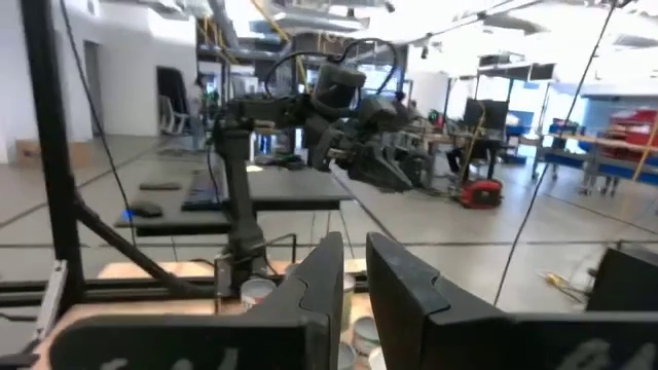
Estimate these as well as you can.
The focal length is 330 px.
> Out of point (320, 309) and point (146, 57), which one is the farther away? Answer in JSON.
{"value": "point (146, 57)"}
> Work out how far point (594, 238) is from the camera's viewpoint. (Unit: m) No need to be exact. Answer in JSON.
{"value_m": 3.8}
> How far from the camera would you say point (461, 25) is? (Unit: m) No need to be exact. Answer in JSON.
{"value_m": 5.0}
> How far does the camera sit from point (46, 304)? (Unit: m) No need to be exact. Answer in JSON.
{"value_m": 0.7}
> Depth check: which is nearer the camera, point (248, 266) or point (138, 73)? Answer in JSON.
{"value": "point (248, 266)"}
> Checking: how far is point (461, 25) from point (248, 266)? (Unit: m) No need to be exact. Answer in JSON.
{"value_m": 5.4}
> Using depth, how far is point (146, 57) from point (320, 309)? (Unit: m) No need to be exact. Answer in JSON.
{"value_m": 6.6}
